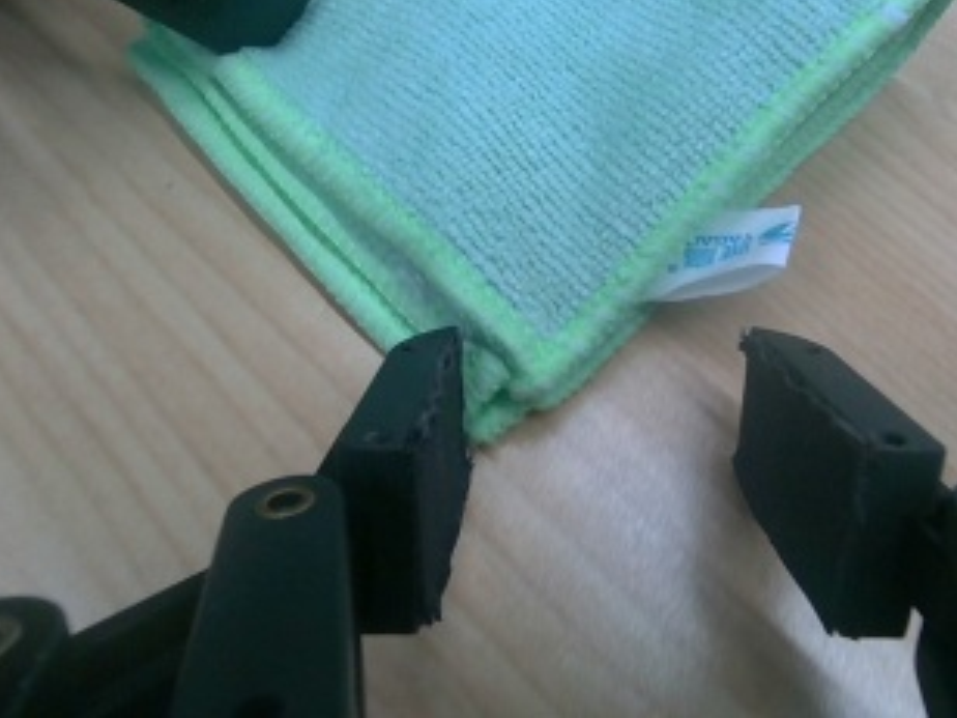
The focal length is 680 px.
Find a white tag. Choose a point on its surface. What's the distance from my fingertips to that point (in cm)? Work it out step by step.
Where the fingertips would meet: pixel (599, 383), depth ≈ 11.2 cm
White tag: pixel (737, 256), depth ≈ 10.7 cm
Ahead = object depth − fingertip depth = 10.7 − 11.2 = -0.5 cm
Right of the fingertips ≈ 2.2 cm
Down from the fingertips ≈ -2.1 cm
Distance = √(ahead² + right² + down²) = √((-0.5)² + 2.2² + (-2.1)²) = 3.1 cm
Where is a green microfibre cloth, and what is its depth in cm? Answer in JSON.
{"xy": [486, 138], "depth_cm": 11.6}
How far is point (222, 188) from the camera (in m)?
0.136
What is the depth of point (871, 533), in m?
0.068
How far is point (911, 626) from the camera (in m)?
0.096
